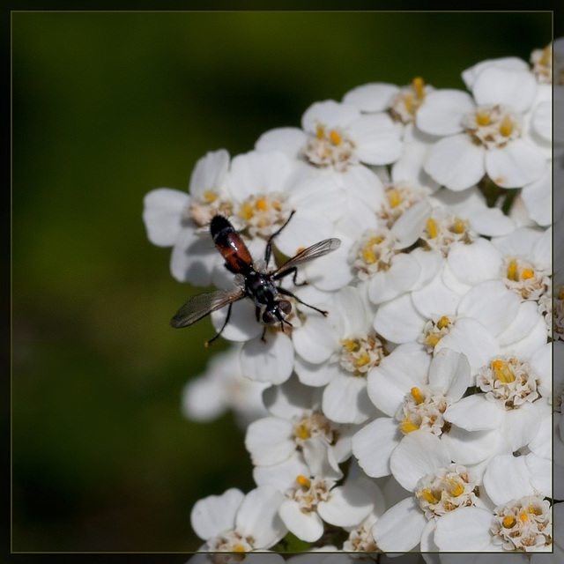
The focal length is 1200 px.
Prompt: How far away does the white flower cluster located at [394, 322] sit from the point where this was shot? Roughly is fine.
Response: About 6 cm.

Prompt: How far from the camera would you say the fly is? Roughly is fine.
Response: About 6 cm.

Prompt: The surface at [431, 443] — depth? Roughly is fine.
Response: About 5 cm.

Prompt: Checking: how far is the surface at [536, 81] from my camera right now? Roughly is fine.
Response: About 7 cm.

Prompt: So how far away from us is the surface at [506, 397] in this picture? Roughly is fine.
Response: About 5 cm.

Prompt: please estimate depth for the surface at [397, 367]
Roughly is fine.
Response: About 6 cm.

